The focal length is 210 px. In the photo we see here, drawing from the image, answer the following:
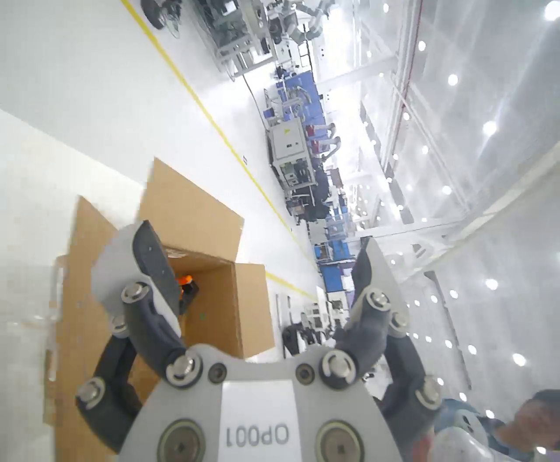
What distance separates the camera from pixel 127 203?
1.565 feet

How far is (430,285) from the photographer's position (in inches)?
279.54

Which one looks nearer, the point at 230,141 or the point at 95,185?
the point at 95,185

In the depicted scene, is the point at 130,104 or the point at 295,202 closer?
the point at 130,104

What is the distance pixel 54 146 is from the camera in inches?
13.85

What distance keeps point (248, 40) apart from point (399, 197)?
6.695m

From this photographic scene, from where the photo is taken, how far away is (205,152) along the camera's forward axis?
2.185 metres

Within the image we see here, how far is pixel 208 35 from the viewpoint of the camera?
2.869m

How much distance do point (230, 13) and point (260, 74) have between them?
2.668 m

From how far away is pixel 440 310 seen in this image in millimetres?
6839

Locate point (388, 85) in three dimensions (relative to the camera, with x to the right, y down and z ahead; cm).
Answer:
(360.8, -419.3, 592.5)

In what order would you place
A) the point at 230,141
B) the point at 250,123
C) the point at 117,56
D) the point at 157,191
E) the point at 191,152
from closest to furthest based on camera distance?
1. the point at 157,191
2. the point at 117,56
3. the point at 191,152
4. the point at 230,141
5. the point at 250,123

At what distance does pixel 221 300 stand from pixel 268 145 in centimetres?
492.9

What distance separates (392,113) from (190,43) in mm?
6271

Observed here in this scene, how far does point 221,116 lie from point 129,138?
1755 millimetres

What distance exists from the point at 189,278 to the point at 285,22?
4.271m

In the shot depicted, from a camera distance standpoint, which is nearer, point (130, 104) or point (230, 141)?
point (130, 104)

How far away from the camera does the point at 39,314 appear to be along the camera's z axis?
10.94 inches

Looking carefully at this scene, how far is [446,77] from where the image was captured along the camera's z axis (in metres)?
4.364

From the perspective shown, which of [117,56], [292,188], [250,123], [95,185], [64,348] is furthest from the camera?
[292,188]

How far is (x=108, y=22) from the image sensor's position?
49.37 inches

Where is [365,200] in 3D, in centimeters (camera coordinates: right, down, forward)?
(352.7, -95.3, 740.3)

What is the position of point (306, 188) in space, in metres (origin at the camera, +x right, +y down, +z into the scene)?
(1.091, -1.058, 5.679)
